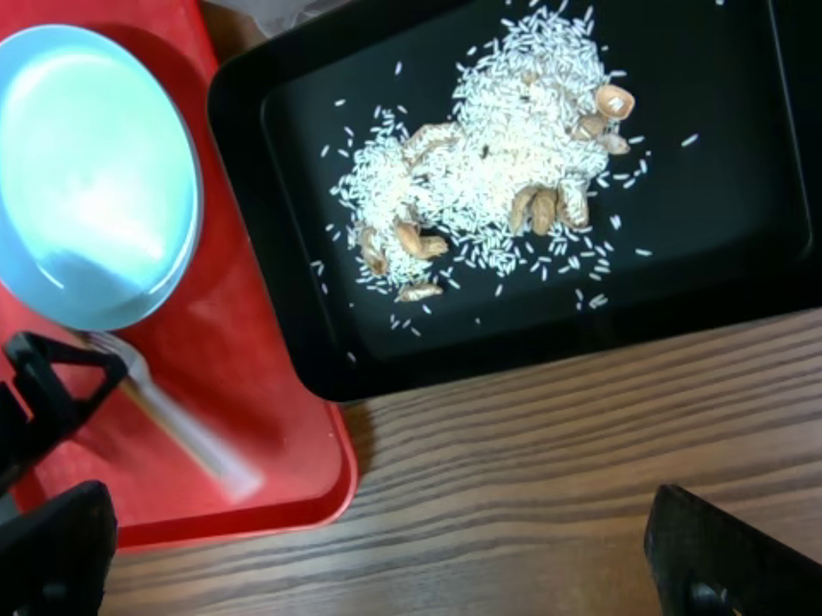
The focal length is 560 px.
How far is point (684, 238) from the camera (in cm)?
26.9
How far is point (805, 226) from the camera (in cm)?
25.4
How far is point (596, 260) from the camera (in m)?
0.28
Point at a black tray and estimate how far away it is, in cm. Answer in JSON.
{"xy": [752, 211], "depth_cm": 25.8}
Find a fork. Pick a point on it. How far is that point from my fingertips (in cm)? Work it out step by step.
Where the fingertips would meet: at (378, 510), depth ≈ 9.5 cm
Fork: at (235, 473), depth ≈ 38.3 cm
Forward = object depth − fingertip depth = 38.3 − 9.5 = 28.8 cm
Right of the fingertips ≈ -10.0 cm
Down from the fingertips ≈ 8.0 cm
Straight-line distance = √(forward² + right² + down²) = √(28.8² + (-10.0)² + 8.0²) = 31.5 cm
